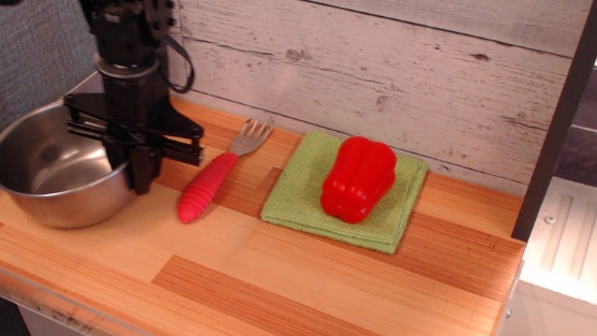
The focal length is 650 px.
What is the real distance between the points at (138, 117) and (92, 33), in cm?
5.9
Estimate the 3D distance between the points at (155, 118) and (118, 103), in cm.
2.9
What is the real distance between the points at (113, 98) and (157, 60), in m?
0.04
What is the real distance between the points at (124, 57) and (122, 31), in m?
0.02
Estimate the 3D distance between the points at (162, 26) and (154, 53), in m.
0.02
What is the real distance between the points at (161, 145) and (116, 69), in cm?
6.8
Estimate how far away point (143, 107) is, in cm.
43.1
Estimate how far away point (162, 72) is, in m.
0.45
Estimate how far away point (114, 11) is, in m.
0.39
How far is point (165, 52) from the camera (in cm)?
44.3
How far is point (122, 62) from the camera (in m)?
0.41
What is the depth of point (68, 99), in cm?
45.6
